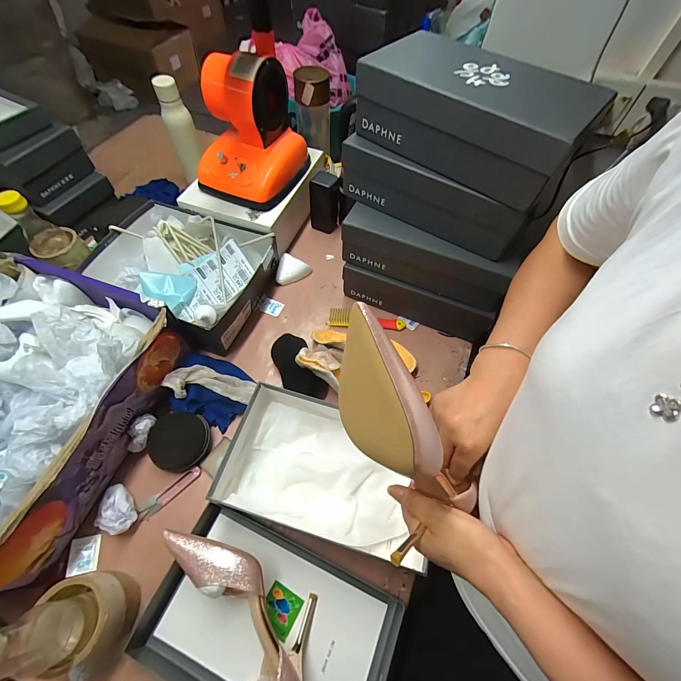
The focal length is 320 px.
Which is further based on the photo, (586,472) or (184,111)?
(184,111)

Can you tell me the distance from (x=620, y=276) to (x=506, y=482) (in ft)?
0.594

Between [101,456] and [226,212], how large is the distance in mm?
487

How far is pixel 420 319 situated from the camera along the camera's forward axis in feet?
2.174

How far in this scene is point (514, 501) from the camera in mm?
262

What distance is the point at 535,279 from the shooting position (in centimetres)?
35.6

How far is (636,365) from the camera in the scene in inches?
7.06

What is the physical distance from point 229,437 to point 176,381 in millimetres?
129

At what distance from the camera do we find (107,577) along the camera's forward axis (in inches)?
15.70

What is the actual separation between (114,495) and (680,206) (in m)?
0.680

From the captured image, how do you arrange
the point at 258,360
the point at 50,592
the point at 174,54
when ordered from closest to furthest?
the point at 50,592
the point at 258,360
the point at 174,54

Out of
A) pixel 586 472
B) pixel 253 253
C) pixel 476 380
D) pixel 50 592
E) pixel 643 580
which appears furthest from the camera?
pixel 253 253

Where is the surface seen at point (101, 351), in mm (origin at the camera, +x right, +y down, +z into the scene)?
(-322, 15, 426)

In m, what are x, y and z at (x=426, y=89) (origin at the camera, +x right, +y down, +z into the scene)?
(0.108, -0.315, 0.397)

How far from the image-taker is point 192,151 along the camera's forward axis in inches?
30.45

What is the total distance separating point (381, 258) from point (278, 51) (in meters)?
0.701

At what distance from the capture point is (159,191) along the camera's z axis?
794mm

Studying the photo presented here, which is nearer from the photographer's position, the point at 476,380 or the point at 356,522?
the point at 476,380

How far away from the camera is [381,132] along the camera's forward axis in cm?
48.0

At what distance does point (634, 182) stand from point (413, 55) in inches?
14.57

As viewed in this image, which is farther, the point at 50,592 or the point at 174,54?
the point at 174,54

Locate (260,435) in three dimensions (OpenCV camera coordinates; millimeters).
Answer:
(-130, 154, 514)

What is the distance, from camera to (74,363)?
47.8cm
